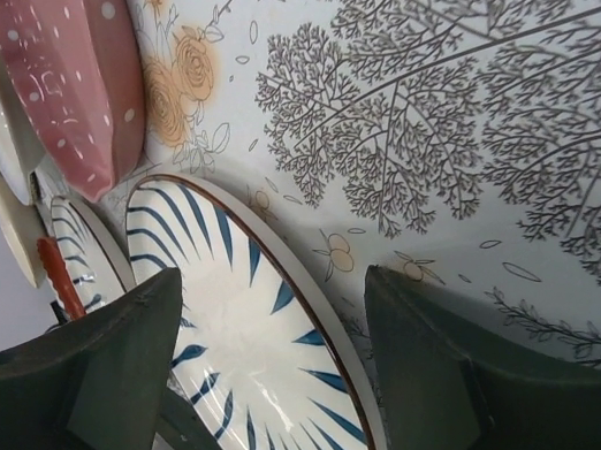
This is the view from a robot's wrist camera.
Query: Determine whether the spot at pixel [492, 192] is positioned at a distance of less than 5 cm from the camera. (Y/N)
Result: N.
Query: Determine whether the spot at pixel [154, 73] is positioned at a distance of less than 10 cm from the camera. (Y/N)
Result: N.
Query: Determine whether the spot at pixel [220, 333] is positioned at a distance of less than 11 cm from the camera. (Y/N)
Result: N.
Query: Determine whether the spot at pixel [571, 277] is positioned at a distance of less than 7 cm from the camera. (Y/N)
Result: N.
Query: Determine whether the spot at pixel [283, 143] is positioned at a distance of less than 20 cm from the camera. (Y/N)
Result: Y.
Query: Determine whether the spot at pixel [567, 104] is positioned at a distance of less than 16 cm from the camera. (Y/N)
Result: Y.
